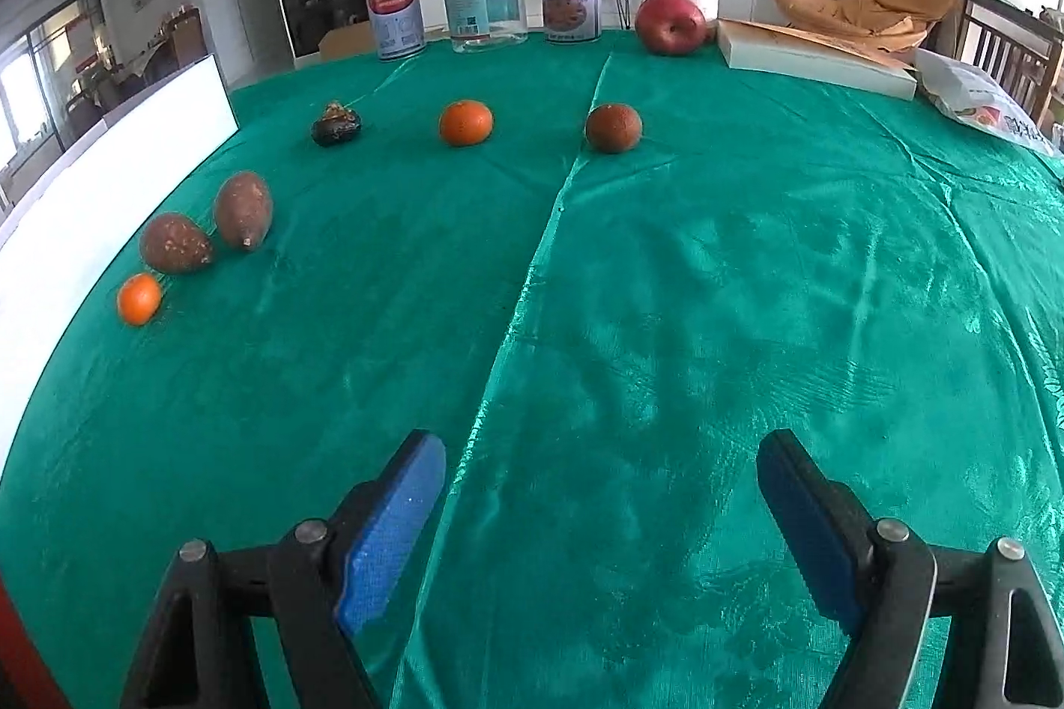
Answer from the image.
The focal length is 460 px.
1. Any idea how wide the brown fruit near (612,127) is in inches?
1.3 inches
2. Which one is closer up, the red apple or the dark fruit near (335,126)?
the dark fruit
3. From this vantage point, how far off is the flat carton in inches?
13.8 inches
